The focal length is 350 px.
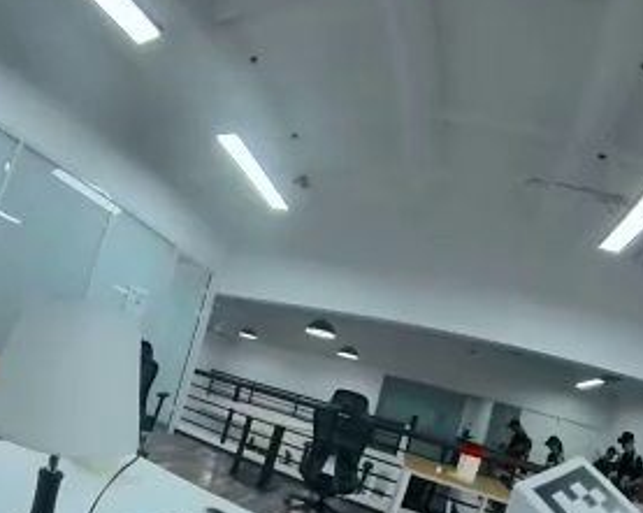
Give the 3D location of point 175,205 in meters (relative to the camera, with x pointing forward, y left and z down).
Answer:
(3.761, 1.573, -0.628)

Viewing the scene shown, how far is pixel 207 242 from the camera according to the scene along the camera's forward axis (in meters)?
4.38

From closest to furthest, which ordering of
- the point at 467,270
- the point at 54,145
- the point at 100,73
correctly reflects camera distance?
the point at 54,145, the point at 100,73, the point at 467,270

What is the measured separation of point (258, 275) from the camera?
173.45 inches

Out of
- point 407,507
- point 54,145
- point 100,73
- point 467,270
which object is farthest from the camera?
point 467,270

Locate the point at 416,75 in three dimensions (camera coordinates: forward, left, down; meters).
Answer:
(3.063, -0.846, -1.493)

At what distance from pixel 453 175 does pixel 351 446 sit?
9.683ft

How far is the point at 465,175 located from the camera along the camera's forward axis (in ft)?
13.21

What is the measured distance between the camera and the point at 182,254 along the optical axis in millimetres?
3896

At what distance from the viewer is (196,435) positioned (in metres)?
3.90

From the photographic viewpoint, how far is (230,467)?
3223mm

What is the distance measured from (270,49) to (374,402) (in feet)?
13.84

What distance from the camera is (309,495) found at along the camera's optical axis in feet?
10.11

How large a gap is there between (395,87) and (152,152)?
2.36 m

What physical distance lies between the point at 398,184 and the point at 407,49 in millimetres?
1639

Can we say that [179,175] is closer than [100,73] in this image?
No

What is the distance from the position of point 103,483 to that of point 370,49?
3294 millimetres

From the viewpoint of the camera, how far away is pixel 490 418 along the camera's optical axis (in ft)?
16.52

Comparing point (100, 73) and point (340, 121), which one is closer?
point (100, 73)

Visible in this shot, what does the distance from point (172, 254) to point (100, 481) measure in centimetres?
345.5

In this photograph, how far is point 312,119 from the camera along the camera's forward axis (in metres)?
3.60

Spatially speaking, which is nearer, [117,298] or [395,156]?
[117,298]

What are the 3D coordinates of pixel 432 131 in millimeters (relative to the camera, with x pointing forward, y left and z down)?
(3578, -1084, -1187)
